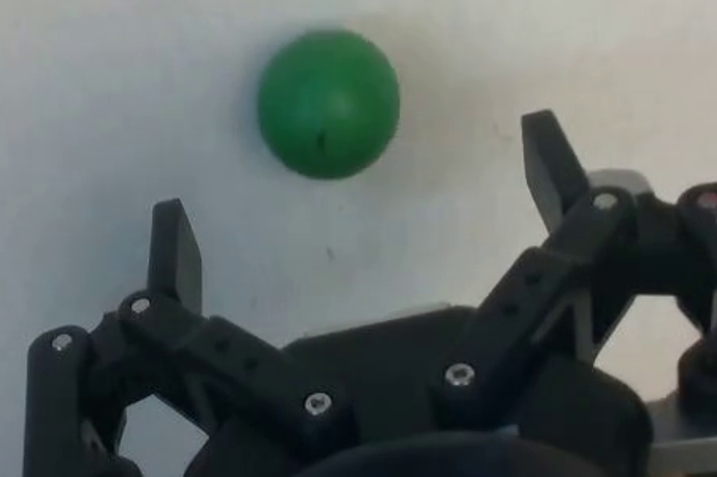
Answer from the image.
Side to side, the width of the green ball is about 1.6 inches.
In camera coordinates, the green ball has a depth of 10.7 inches.
